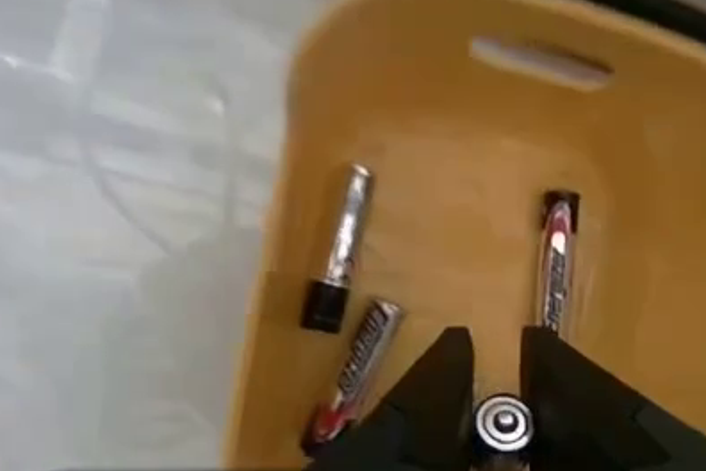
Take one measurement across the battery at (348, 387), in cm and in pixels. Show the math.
Actual size ~ 4.1 cm
Edge pixels: (317, 450), (391, 304)
Size in pixels = sqrt((391 - 317)**2 + (450 - 304)**2) = 164 px
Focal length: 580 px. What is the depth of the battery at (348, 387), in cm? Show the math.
Distance from the camera = focal length * actual size / size in pixels = 580 * 4.1 / 164 = 14.5 cm
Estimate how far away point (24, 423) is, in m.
0.137
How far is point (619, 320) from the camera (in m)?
0.161
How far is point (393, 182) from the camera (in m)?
0.155
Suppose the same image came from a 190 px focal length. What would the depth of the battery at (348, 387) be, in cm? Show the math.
Distance from the camera = focal length * actual size / size in pixels = 190 * 4.1 / 164 = 4.7 cm
